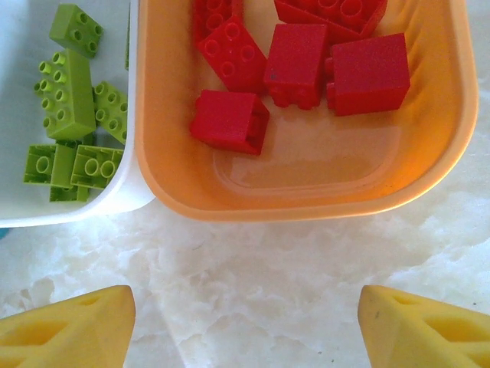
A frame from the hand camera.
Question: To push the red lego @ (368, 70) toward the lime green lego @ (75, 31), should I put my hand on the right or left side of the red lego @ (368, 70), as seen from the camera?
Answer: right

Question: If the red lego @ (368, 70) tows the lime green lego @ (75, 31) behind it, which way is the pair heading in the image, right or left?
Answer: right

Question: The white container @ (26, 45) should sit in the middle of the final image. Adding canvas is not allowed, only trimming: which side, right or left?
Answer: right

